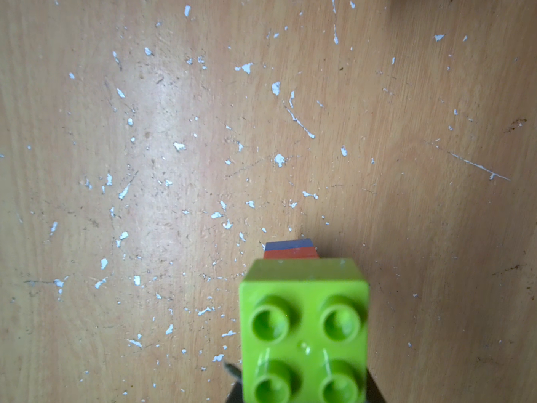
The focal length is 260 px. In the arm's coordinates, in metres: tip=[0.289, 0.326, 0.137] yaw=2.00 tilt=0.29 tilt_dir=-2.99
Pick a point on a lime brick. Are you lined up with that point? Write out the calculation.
Lime brick: pixel (305, 299)
Going straight down, the gripper lands at: (285, 257)
Gap right in the picture ≈ 0.000 m
Gap up in the picture ≈ 0.038 m (measured parallel to the ground, though from here the point appears below the landing spot)
Picture right, in the arm's axes = (cos(yaw), sin(yaw)) = (cos(2.00), sin(2.00)) = (-0.416, 0.909)
Picture up, in the arm's axes = (-sin(yaw), cos(yaw)) = (-0.909, -0.416)
Move = gap right × picture right + gap up × picture up = 0.000 × (-0.416, 0.909) + 0.038 × (-0.909, -0.416) = (-0.035, -0.016) m
Goal = tip + move = (0.289, 0.326) + (-0.035, -0.016) = (0.254, 0.310) m
Distance to move = √((-0.035)² + (-0.016)²) = 0.038 m
Lined up (within 0.02 m)? 0.038 ≥ 0.02, so no
